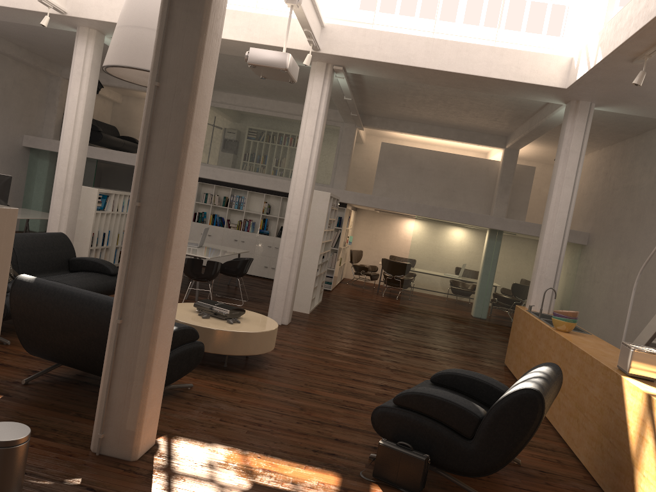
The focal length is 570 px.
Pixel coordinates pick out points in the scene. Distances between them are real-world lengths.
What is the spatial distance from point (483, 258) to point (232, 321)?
10.3 metres

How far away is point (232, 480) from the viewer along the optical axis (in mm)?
4581

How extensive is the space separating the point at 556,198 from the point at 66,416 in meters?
8.54

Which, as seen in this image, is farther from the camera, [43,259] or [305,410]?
[43,259]

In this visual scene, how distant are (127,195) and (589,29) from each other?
1022 centimetres

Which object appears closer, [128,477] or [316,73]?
[128,477]

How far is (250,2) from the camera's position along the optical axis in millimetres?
11113

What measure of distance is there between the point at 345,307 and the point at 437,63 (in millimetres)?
6757

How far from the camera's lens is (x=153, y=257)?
4506 mm

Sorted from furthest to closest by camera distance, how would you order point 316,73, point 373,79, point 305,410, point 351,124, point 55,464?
point 351,124 > point 373,79 > point 316,73 > point 305,410 > point 55,464

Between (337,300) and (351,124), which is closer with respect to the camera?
(337,300)

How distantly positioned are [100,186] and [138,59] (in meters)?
16.2

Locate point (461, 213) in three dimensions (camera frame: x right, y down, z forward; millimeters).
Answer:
(3706, -898, 15764)

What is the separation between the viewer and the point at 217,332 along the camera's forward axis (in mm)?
7189

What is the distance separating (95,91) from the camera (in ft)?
37.8

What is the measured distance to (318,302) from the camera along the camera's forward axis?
46.3ft

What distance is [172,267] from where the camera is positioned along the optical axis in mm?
4600

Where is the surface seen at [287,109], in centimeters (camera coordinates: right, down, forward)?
(-123, -413, 1716)

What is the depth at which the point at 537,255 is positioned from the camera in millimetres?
10534

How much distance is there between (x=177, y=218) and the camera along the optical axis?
452cm

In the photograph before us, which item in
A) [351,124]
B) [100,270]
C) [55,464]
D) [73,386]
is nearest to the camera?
[55,464]

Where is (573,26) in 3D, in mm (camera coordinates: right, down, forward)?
(4485, -4016, 10399)

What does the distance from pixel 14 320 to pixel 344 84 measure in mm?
8113
